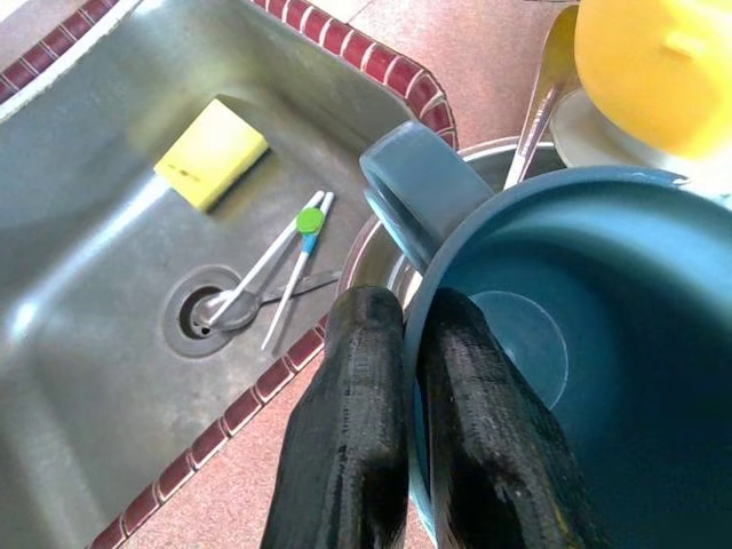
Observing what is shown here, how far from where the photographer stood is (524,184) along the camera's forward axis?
0.223 feet

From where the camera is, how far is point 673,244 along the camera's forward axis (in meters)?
0.078

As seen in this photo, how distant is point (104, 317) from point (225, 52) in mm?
265

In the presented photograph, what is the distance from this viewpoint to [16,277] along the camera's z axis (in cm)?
40.8

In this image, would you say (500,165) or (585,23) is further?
(500,165)

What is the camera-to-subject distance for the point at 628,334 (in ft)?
0.355

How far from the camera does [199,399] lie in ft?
1.225

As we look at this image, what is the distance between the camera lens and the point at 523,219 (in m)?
0.086

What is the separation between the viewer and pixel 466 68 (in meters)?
0.232

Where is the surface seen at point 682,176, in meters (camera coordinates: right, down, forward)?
(0.044, -0.013, 0.064)

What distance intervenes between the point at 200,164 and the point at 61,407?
0.814 ft

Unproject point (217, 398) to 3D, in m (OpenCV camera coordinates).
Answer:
(-0.123, 0.102, 0.371)

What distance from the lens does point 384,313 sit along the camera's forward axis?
0.234ft

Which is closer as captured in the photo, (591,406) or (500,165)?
(591,406)

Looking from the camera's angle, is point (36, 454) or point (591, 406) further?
point (36, 454)

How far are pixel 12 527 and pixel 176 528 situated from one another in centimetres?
21.9

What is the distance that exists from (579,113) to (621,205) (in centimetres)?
10.4
